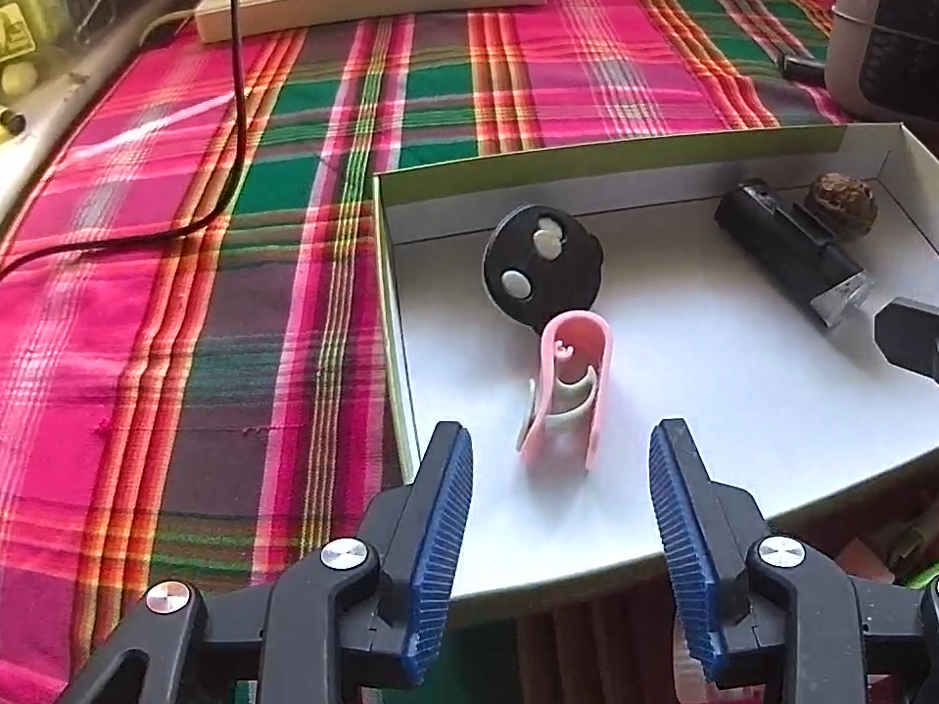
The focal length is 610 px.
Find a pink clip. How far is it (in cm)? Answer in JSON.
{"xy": [577, 341], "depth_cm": 18.5}
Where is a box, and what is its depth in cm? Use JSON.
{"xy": [794, 411], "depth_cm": 18.6}
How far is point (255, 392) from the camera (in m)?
0.18
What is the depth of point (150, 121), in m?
0.29
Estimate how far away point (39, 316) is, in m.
0.19
